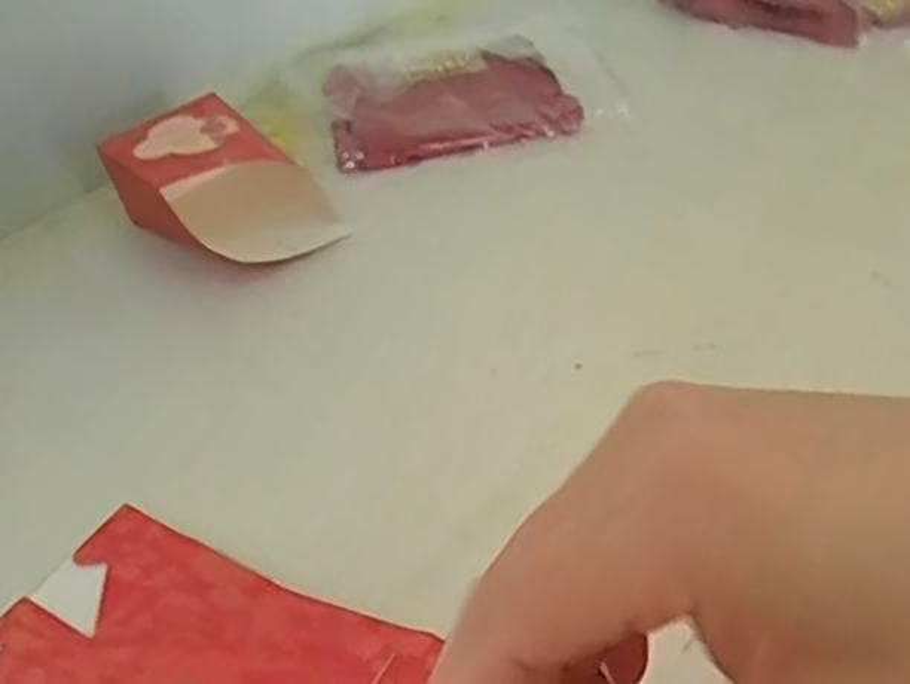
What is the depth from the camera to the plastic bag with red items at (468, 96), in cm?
81.2
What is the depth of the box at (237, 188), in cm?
68.0
